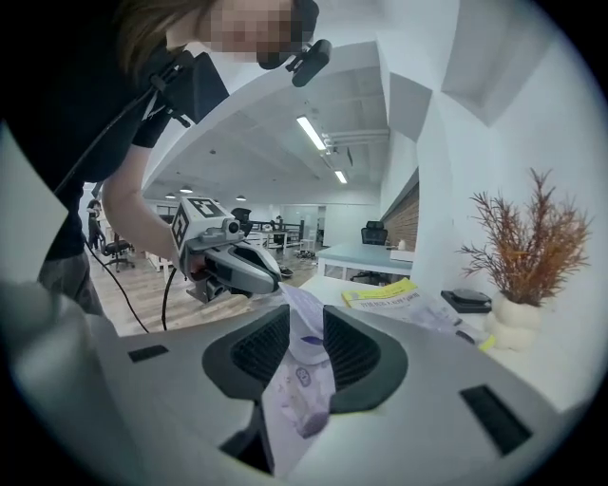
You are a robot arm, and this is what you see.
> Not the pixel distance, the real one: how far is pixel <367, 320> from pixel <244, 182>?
It comes to 6.024 meters.
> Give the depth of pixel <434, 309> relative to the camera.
Estimated at 0.218 meters.
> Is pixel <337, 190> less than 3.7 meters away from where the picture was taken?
Nope
